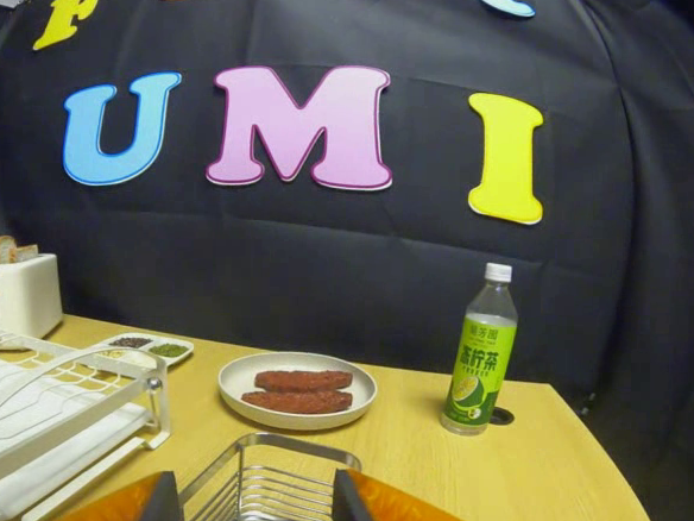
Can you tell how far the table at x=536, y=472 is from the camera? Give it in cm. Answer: About 31.0 cm from the camera.
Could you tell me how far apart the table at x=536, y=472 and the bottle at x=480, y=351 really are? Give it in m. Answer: Estimated: 0.164 m.
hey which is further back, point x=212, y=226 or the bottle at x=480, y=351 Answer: Point x=212, y=226, it's more distant.
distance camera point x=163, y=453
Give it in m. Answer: About 0.285 m.
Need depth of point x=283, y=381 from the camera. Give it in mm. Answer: About 461 mm from the camera.
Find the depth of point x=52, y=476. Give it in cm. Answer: Depth: 18.5 cm.
